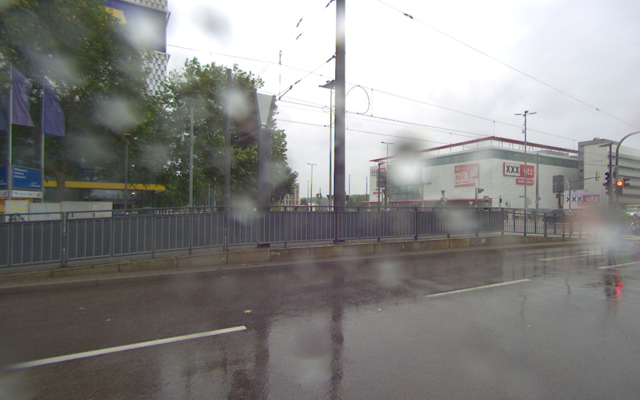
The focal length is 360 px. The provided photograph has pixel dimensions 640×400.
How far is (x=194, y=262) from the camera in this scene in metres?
7.41

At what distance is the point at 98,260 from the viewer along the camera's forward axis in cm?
666

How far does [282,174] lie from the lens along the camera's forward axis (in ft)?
186

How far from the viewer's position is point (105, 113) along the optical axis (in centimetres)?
3083

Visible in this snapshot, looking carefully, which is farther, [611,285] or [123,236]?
[611,285]

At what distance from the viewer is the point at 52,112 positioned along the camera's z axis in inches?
1127

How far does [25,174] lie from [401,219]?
28.7 metres

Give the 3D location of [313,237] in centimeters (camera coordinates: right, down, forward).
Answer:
(-16, 90, 894)

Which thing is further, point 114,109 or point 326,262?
point 114,109

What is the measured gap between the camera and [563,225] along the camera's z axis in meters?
15.0

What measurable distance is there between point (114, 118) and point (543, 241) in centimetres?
3319

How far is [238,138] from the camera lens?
9.58 metres

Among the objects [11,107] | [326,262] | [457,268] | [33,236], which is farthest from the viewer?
[11,107]

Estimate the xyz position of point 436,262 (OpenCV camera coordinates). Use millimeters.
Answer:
(3611, 1863, 10858)

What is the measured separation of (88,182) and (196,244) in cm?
4860

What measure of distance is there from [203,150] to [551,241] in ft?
107

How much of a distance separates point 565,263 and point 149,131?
108 feet

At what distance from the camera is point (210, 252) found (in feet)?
24.8

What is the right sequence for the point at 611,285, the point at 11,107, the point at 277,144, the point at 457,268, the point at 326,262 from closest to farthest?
the point at 326,262 → the point at 457,268 → the point at 611,285 → the point at 11,107 → the point at 277,144

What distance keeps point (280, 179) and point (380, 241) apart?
156ft

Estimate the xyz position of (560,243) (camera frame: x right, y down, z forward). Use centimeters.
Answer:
(914, 158, 1322)

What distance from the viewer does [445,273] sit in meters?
11.2

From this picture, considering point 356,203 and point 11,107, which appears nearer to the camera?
point 356,203
